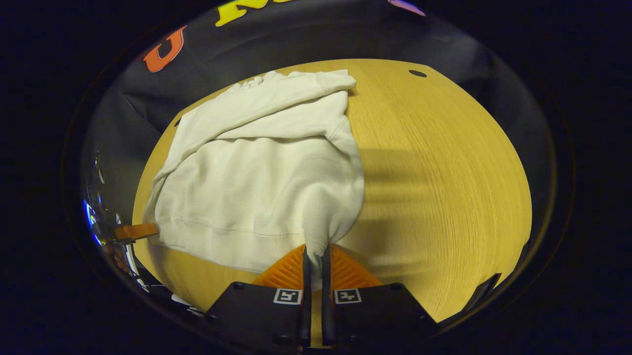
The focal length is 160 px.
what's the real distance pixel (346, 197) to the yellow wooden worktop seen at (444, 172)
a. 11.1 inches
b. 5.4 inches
b.
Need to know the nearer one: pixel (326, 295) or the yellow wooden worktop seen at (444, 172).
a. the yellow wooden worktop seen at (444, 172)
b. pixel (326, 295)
b.
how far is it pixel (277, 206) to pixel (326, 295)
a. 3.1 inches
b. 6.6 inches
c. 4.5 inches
c.
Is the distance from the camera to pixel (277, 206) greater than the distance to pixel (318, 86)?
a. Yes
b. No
b.
